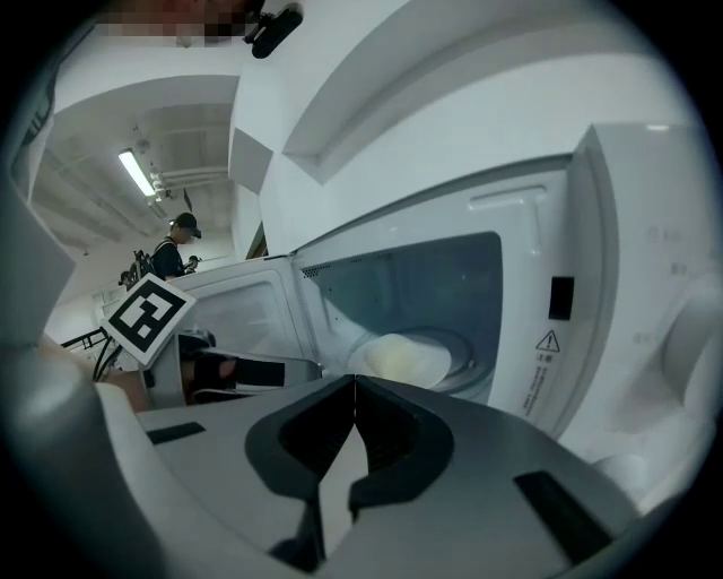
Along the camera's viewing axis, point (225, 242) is 3085 millimeters out.
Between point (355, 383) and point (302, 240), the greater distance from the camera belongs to point (302, 240).
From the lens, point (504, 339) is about 82 millimeters away.
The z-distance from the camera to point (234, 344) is 240 millimeters.
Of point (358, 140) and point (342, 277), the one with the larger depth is point (358, 140).
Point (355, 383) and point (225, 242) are 4317 millimeters apart.
